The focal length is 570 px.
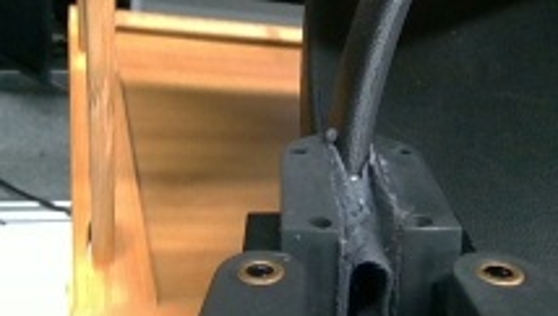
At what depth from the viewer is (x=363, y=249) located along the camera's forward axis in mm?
86

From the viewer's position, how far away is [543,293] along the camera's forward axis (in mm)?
68

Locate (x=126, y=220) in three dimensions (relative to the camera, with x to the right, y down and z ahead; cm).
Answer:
(-4.5, 1.9, 17.0)

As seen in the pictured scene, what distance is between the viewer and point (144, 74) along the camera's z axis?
25.8 cm

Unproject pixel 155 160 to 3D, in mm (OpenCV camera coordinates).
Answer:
(-44, 1, 203)

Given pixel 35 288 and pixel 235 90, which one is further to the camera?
pixel 35 288

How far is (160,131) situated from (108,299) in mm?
88

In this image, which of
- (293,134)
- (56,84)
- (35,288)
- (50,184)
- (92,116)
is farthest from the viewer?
(56,84)

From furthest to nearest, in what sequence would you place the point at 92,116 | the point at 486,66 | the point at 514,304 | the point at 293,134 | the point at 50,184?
the point at 50,184 > the point at 293,134 > the point at 486,66 > the point at 92,116 > the point at 514,304

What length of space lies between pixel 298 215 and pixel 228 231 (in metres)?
0.099

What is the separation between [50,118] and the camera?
169.1cm

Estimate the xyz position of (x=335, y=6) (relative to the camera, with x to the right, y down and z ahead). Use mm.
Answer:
(18, -48, 179)

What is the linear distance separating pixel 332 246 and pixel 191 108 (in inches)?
6.73

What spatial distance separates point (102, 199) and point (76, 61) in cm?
12.3

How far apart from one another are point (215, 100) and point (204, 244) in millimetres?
96

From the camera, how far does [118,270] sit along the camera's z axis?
0.153 m

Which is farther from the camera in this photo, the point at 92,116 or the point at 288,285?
the point at 92,116

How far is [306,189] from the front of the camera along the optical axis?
0.091 m

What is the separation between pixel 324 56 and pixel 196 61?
12.7 cm

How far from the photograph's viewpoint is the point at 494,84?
0.619 ft

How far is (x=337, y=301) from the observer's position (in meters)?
0.082

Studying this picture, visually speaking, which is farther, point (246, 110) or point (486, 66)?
point (246, 110)

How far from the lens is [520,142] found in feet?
0.584
